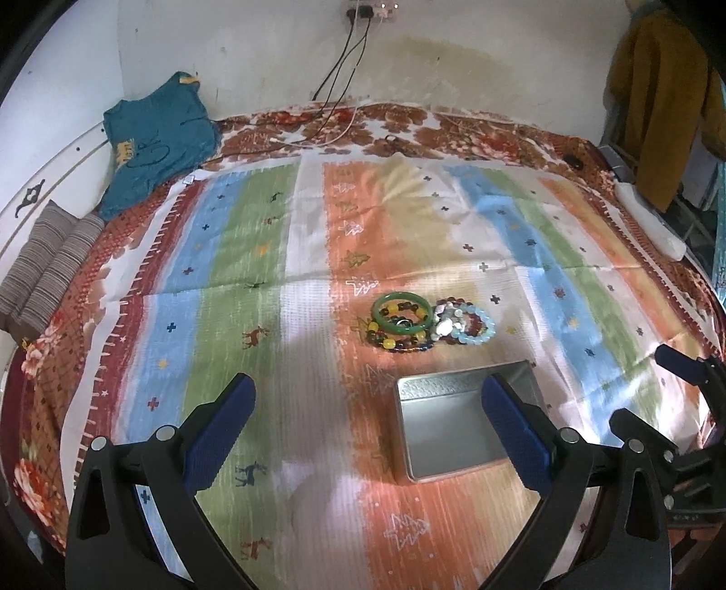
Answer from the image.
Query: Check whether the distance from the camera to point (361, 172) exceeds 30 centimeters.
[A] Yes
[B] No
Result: [A] Yes
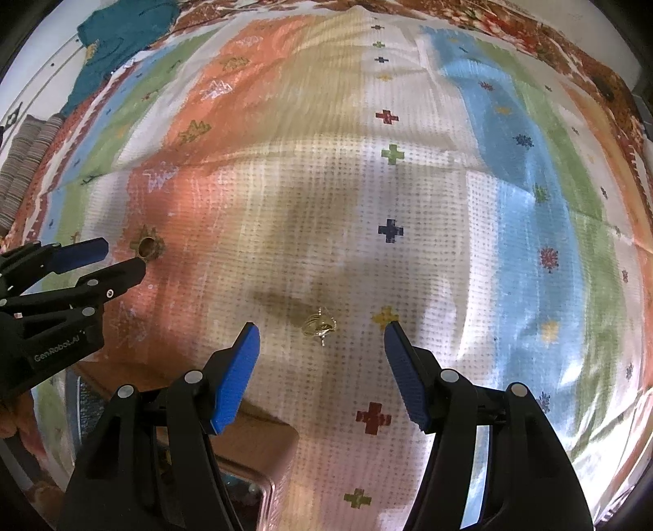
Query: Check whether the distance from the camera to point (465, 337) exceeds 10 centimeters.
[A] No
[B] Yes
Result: [B] Yes
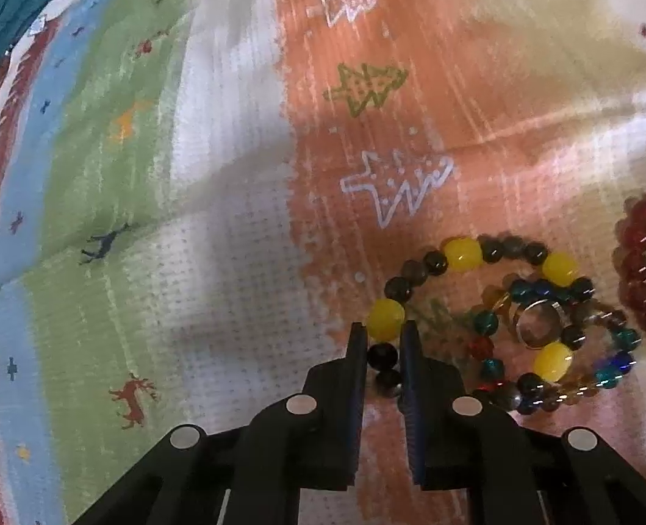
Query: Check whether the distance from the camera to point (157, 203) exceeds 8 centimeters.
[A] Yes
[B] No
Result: [A] Yes
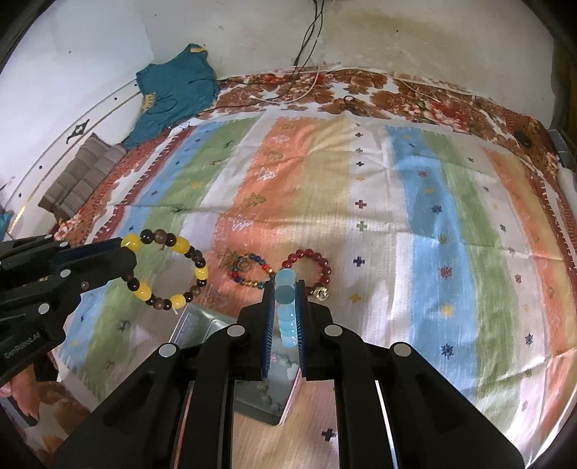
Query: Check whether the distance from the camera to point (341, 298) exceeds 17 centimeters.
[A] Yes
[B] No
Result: [A] Yes
